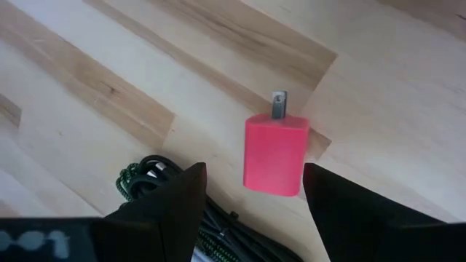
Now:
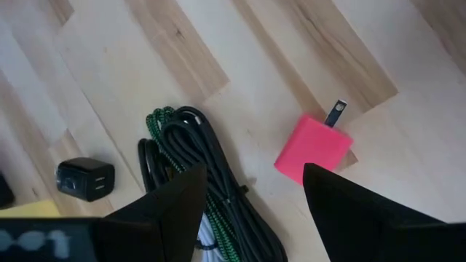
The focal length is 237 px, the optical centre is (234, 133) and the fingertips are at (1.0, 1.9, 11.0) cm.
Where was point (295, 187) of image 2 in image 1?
[275, 198]
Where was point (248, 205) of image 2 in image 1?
[243, 229]
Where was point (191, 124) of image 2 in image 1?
[155, 174]
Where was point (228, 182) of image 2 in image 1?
[213, 215]
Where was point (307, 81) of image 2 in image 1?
[245, 83]
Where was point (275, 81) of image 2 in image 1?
[216, 96]
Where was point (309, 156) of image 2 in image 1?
[272, 159]
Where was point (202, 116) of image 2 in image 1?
[164, 160]
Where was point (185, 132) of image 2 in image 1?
[152, 186]
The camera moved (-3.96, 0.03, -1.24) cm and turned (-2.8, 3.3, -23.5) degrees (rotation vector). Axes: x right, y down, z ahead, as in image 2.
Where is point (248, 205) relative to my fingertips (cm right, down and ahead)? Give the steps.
In image 1: (243, 229)
Lens distortion: small
Corrected for the turn = (243, 229) rotated by (2.8, -3.3, 23.5) degrees = (194, 209)
Shift in x = 194 − 248 = -54 px
Pixels from centre = 194 − 234 = -40 px
Depth = (focal length × move right − pixels from centre × move ahead) / shift = (237 × (-3.96) − (-40) × (-1.24)) / (-54) = (-938.52 − 49.6) / (-54) = -988.12 / (-54) = 18.3 cm
Right of the camera = (x − centre x) × depth / focal length = (248 − 234) × 18.3 / 237 = 1.1 cm
Down from the camera = (y − centre y) × depth / focal length = (205 − 133) × 18.3 / 237 = 5.6 cm
From the fingertips = (right, down, depth) − fingertips = (1.1, 5.6, 18.3) − (1.0, 1.9, 11.0) = (0.1, 3.7, 7.3) cm
Would closing now pinch that exact spot? no
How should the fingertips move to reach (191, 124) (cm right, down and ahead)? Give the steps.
In image 1: (155, 174)
Lens distortion: small
Corrected for the turn = (155, 174) rotated by (2.8, -3.3, 23.5) degrees = (132, 125)
Shift in x = 132 − 191 = -59 px
Pixels from centre = 132 − 234 = -102 px
Depth = (focal length × move right − pixels from centre × move ahead) / shift = (237 × (-3.96) − (-102) × (-1.24)) / (-59) = (-938.52 − 126.48) / (-59) = -1065 / (-59) = 18.1 cm
Right of the camera = (x − centre x) × depth / focal length = (191 − 234) × 18.1 / 237 = -3.3 cm
Down from the camera = (y − centre y) × depth / focal length = (124 − 133) × 18.1 / 237 = -0.7 cm
From the fingertips = (right, down, depth) − fingertips = (-3.3, -0.7, 18.1) − (1.0, 1.9, 11.0) = (-4.3, -2.6, 7.1) cm
Would closing now pinch that exact spot? no
